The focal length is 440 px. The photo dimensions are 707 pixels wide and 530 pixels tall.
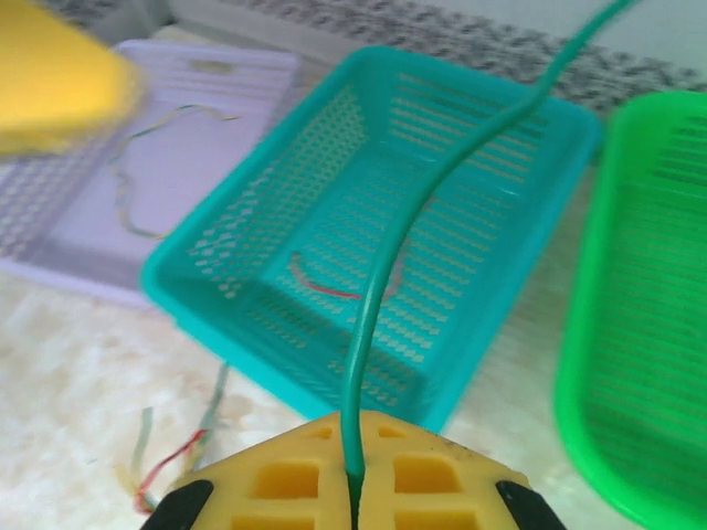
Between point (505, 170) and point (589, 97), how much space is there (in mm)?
131

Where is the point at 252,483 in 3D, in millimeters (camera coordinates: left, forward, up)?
(16, 66, -33)

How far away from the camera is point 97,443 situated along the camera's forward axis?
1.256ft

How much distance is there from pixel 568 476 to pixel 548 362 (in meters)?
0.092

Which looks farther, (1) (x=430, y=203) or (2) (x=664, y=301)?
(1) (x=430, y=203)

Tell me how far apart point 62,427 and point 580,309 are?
1.476 ft

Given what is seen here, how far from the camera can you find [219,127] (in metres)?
0.573

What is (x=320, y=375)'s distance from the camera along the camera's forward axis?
388 mm

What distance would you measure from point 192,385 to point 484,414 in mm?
263

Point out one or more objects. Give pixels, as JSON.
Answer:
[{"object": "pale yellowish strand", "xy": [124, 210]}, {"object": "green wire", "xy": [354, 398]}]

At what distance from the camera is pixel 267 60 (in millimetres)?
516

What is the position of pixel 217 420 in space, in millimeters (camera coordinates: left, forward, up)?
(121, 384, -133)

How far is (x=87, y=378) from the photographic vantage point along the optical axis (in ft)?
1.363

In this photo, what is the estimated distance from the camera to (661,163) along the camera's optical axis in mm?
437

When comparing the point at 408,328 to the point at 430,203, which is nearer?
the point at 408,328

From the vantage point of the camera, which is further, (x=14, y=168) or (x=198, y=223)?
(x=14, y=168)

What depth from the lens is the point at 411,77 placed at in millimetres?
455

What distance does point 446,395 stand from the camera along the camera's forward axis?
0.274 meters
